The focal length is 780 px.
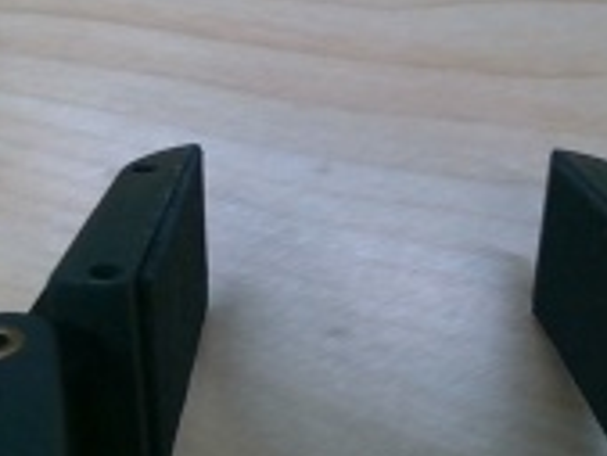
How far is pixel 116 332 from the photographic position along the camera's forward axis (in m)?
0.069

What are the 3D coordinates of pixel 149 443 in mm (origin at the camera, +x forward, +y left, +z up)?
(74, 14, -20)

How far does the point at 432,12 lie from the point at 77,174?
0.222 ft

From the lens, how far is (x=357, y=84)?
0.131 meters

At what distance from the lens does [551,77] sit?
131 millimetres

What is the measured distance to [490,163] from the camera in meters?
0.124

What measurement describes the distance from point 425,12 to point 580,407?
0.236 feet

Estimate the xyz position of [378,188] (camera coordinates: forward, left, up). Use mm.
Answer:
(122, -12, 6)

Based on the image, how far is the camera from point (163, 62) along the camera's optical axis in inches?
5.30

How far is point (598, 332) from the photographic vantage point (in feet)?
0.270

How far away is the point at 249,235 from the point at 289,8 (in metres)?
0.045

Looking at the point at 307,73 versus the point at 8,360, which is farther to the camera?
the point at 307,73

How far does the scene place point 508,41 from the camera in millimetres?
134

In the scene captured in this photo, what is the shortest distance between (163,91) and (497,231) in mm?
60

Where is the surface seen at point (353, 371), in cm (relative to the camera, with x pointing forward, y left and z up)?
(11.0, -0.7, -2.0)

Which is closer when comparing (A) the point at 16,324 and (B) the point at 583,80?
(A) the point at 16,324

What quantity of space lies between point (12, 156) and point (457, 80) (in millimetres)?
75

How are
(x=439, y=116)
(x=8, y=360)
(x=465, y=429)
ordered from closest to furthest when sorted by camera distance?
1. (x=8, y=360)
2. (x=465, y=429)
3. (x=439, y=116)

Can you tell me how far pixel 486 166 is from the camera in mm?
123

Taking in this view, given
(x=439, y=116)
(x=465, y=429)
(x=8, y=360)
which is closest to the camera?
(x=8, y=360)

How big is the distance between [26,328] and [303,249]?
2.24 inches

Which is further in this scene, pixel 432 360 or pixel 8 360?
pixel 432 360

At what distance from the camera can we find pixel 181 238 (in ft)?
0.274
